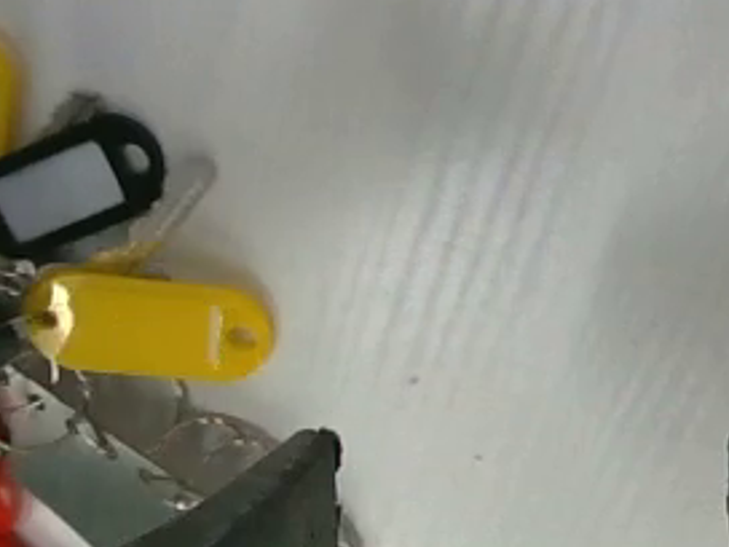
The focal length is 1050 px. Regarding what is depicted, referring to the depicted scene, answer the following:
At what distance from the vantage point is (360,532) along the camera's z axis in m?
0.232

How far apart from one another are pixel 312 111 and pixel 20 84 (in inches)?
2.69

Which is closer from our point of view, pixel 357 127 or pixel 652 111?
pixel 652 111

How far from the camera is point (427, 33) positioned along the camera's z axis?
0.636 feet

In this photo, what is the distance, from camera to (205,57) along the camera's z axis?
0.216 metres

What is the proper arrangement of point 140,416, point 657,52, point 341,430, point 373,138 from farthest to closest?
point 140,416 → point 341,430 → point 373,138 → point 657,52

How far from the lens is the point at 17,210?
0.243m

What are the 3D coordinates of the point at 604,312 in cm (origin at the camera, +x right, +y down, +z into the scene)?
(4.5, 0.7, 19.3)

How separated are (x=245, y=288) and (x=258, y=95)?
41 mm

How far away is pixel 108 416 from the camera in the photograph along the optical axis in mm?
249

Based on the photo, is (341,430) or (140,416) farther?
(140,416)

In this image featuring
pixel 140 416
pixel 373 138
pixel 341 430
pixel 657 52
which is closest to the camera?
pixel 657 52

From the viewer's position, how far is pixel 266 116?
213mm

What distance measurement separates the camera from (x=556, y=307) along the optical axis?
0.197m

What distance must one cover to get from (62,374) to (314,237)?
7.3cm

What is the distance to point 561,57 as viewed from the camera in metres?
0.184

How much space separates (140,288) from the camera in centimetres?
22.1

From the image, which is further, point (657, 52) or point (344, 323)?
point (344, 323)

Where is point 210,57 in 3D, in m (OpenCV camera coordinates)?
(-0.029, -0.042, 0.216)

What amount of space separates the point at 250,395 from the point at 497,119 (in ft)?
0.276

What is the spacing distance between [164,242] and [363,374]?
0.167 ft

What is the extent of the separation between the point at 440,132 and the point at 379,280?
0.033m

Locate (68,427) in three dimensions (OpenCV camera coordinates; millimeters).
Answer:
(-67, 36, 254)
